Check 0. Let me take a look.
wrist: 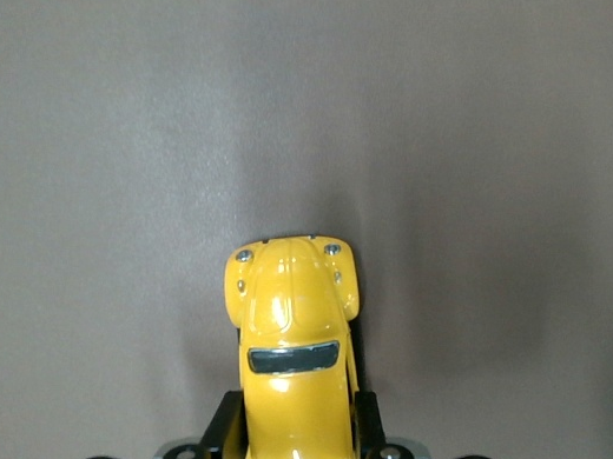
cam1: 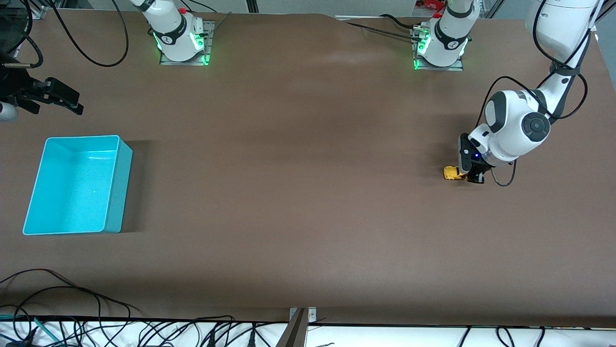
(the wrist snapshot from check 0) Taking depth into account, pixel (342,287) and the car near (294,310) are 2.1 centimeters apart.
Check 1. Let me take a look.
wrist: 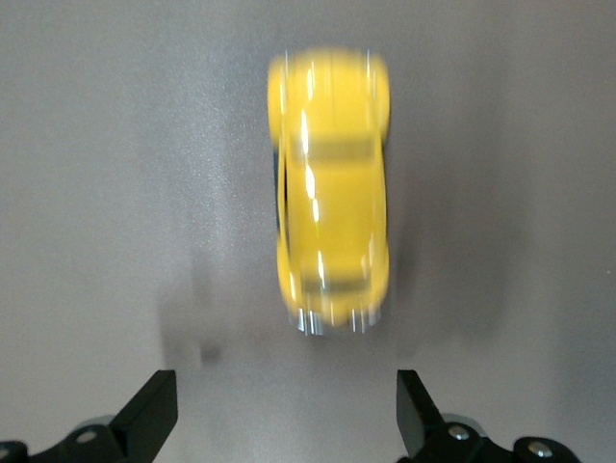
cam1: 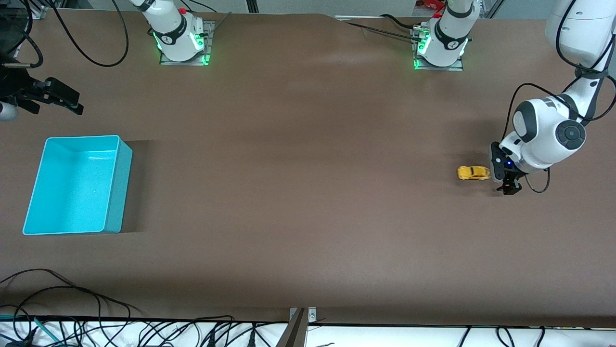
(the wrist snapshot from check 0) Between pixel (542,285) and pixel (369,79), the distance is 10.4 centimeters.
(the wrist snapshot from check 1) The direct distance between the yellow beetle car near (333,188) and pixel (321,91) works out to 3.3 centimeters.
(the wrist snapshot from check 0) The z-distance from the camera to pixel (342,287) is 15.8 centimeters.
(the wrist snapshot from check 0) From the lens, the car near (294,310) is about 14.6 centimeters away.
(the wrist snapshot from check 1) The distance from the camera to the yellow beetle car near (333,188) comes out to 13.0 centimeters.
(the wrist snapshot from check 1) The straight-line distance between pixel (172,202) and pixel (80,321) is 7.1 centimeters.
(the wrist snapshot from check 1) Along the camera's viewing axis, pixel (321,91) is 12.6 centimeters out.
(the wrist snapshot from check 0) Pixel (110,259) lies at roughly 17.7 centimeters from the camera.
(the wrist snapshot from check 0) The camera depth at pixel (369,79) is 17.2 centimeters.
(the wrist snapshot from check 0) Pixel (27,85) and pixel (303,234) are 11.7 centimeters apart.
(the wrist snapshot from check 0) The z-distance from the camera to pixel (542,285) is 17.3 centimeters.
